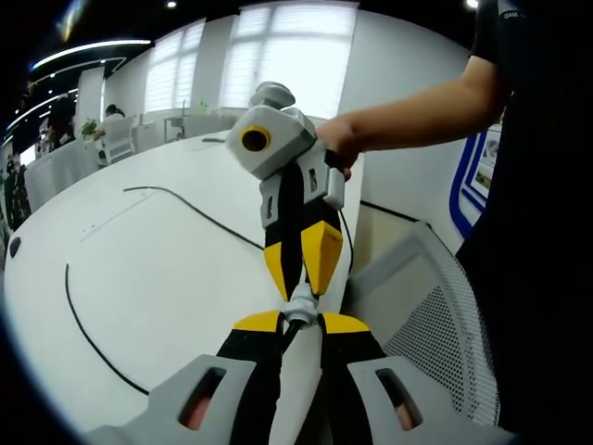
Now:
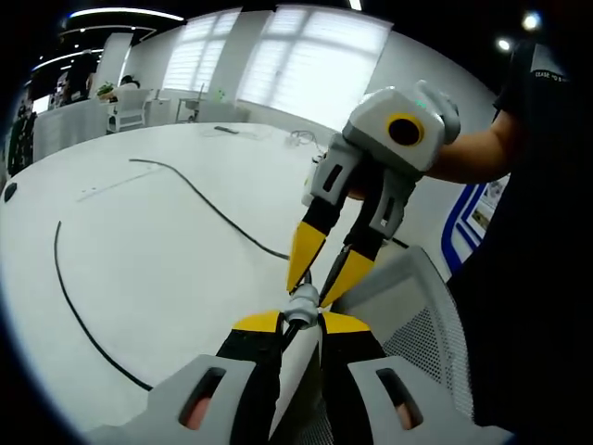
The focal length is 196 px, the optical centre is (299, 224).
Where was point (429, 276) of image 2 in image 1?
[437, 253]
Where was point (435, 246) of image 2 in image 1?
[445, 215]
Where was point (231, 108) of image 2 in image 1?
[216, 117]
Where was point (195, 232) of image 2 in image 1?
[196, 248]
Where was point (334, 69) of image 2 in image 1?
[310, 58]
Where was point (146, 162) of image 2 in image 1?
[140, 189]
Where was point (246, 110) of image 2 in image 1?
[232, 116]
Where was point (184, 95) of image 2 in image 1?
[168, 115]
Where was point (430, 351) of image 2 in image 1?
[448, 333]
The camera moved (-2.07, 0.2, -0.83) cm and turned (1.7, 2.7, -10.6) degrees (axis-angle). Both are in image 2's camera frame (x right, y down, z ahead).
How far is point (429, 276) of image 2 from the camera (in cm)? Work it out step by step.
Same point in image 1: (437, 253)
Lens distortion: too large to triangulate
Estimated depth ≈ 21.3 cm
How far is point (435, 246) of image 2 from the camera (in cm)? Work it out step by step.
Same point in image 1: (445, 215)
Lens distortion: too large to triangulate
Estimated depth ≈ 187.8 cm
